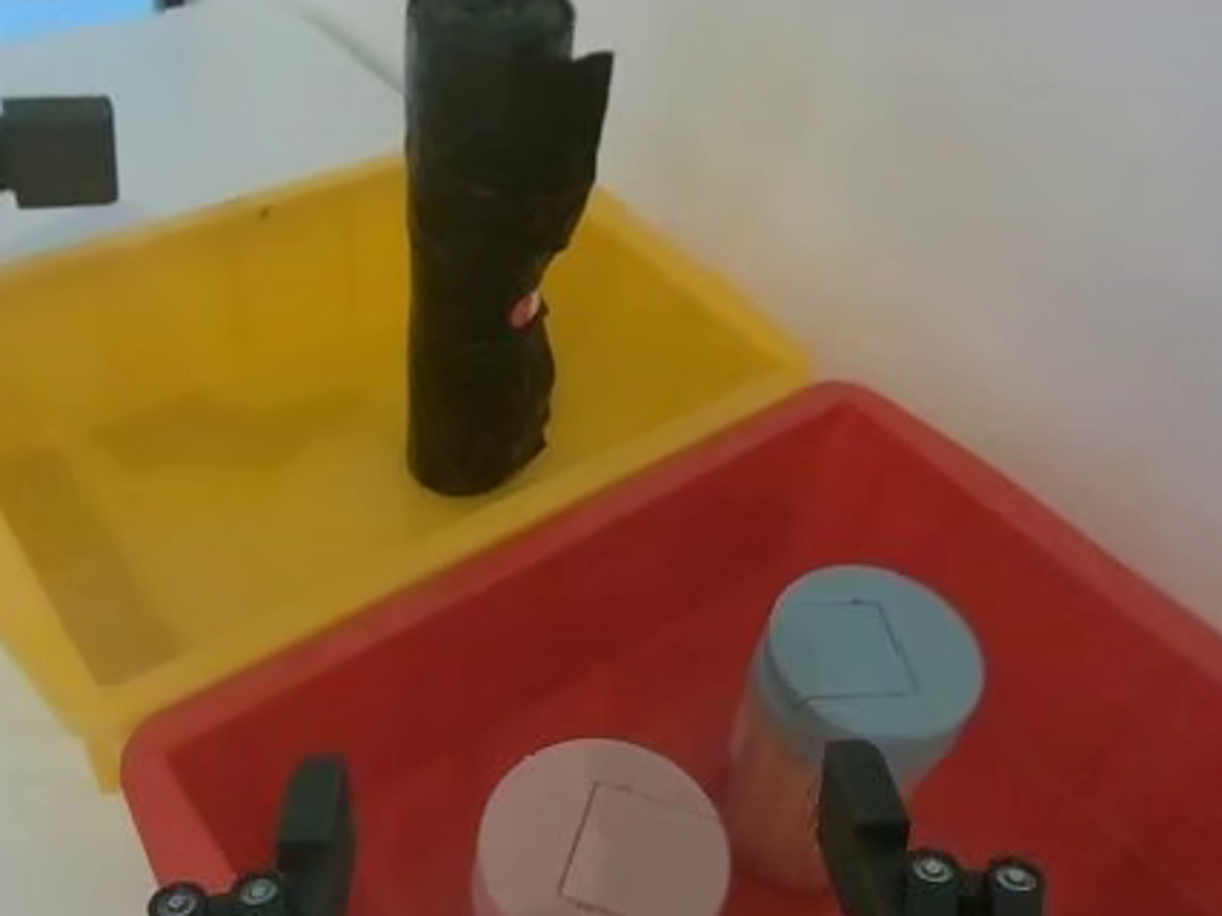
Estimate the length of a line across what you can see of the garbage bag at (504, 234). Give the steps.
Real size ≈ 4.5 cm
Edges: (411, 233), (574, 236)
Size in the image = √((574 - 411)² + (236 - 233)²) = 163 px
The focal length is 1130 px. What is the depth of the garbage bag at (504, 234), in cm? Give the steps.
Distance = focal length · real size / size in the image = 1130 · 4.5 / 163 = 31.2 cm
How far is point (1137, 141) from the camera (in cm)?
31.8
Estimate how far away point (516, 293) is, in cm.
32.4
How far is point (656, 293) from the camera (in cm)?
38.8
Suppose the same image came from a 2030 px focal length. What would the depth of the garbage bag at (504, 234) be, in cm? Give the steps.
Distance = focal length · real size / size in the image = 2030 · 4.5 / 163 = 56.0 cm
